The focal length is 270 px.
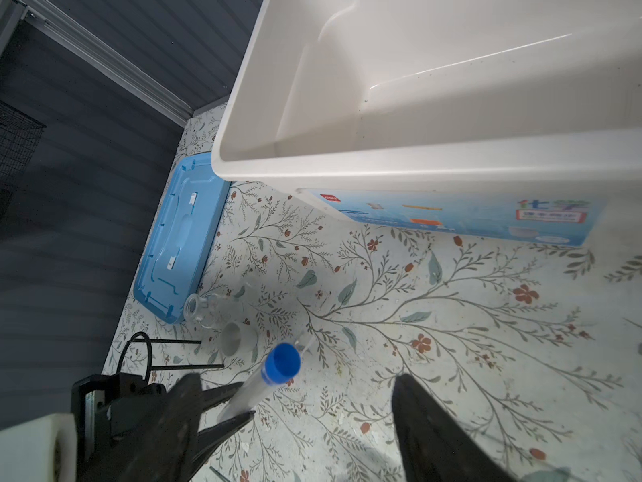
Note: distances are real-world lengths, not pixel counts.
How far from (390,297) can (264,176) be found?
0.592 feet

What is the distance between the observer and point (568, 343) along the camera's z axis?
21.1 cm

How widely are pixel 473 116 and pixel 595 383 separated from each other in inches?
9.06

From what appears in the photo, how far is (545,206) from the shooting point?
0.156 metres

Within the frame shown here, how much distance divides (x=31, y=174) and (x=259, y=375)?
0.733 meters

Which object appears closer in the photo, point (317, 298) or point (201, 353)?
point (317, 298)

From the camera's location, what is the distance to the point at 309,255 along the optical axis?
0.363 m

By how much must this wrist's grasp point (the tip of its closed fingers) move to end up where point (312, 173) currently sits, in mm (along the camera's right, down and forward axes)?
(4, -85, 60)

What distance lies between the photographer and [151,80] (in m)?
0.672

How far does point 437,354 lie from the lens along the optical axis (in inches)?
9.94

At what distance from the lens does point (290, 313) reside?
35.5cm

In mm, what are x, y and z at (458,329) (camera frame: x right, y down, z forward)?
(119, 73, 249)

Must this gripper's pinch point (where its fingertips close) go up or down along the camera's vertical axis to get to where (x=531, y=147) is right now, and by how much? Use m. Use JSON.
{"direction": "up", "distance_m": 0.078}

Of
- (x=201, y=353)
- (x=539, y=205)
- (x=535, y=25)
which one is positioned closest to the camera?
(x=539, y=205)

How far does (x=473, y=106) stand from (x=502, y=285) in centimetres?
17.4

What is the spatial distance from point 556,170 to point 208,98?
809 mm

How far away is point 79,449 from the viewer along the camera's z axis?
151 millimetres

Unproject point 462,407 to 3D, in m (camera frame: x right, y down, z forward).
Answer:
(0.113, 0.126, 0.233)

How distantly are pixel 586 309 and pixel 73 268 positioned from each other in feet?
2.840

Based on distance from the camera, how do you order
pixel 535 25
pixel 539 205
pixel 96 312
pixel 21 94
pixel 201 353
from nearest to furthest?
pixel 539 205 → pixel 535 25 → pixel 201 353 → pixel 21 94 → pixel 96 312

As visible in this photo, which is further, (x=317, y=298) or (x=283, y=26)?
(x=317, y=298)

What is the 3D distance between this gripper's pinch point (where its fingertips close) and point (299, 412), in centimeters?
25.3

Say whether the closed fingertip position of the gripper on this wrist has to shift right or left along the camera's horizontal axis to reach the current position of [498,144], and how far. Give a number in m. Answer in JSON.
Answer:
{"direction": "right", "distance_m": 0.074}

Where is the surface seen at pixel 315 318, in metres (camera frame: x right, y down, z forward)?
(-0.009, 0.088, 0.331)

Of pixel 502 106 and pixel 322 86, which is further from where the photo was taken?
pixel 322 86

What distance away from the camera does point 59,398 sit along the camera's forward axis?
1.930ft

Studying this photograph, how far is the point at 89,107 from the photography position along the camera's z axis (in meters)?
0.595
